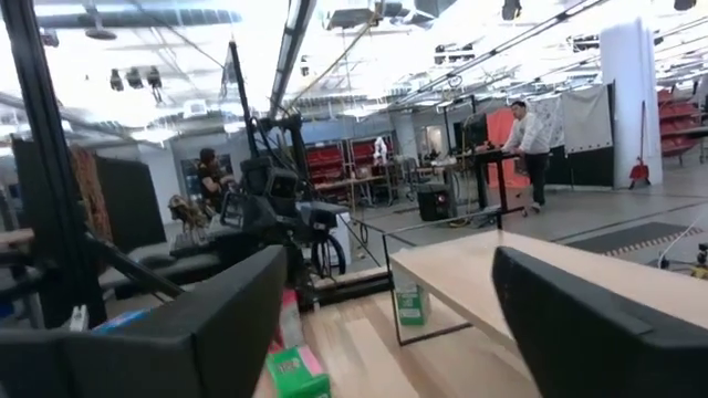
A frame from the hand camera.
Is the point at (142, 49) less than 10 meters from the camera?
Yes.
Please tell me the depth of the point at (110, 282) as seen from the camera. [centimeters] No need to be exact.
107
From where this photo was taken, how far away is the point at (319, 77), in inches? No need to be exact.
190
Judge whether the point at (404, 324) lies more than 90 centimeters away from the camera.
No.
